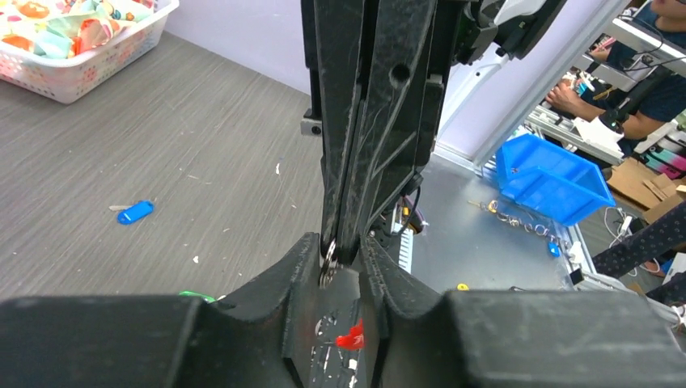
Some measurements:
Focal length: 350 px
Q1. What's the left-right separation from the fingertips to the tiny blue-headed key at <141, 209>? Tell me briefly.
A1. It's 11 inches to the left.

Q2. how far ahead along the gripper direction is the tiny blue-headed key at <141, 209>
Tell me briefly.
A2. Looks like 9 inches.

